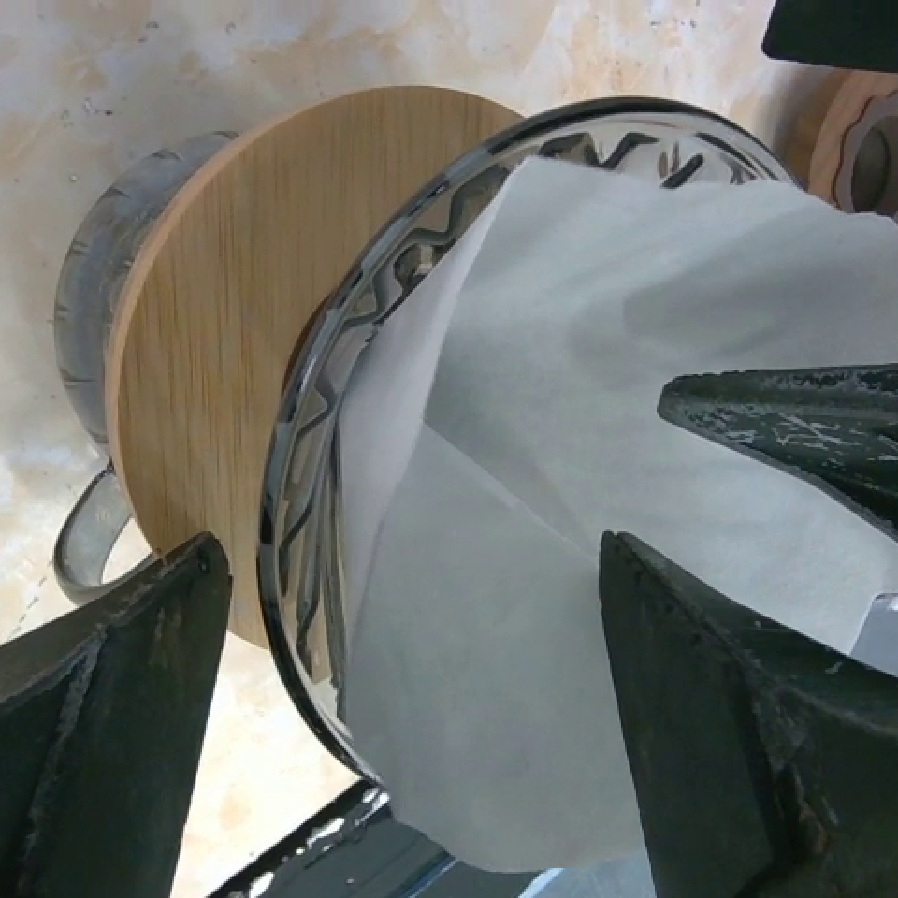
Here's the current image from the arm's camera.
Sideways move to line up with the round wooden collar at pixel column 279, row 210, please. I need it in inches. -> 0.9 in to the left.
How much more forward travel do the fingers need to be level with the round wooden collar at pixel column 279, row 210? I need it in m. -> 0.042 m.
